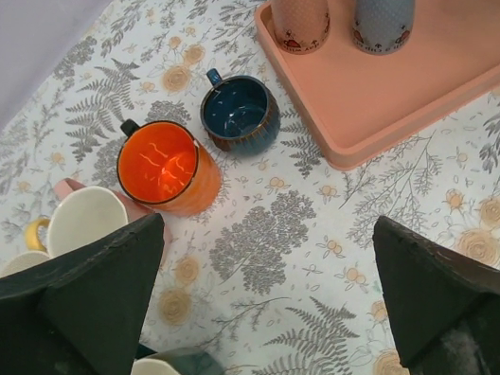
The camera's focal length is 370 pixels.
**Question:** What's the fingertip-to-target distance if the target is the pink tray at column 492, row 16? A rough figure will do. Spell it out.
**Answer:** Four hundred twenty-two millimetres

**Question:** remaining TCP advance to the mug at column 383, row 19? A rough figure will do. Spell it out.
**Answer:** Two hundred eighty-seven millimetres

**Question:** is the mug at column 383, row 19 more right than the gripper fingers
**Answer:** Yep

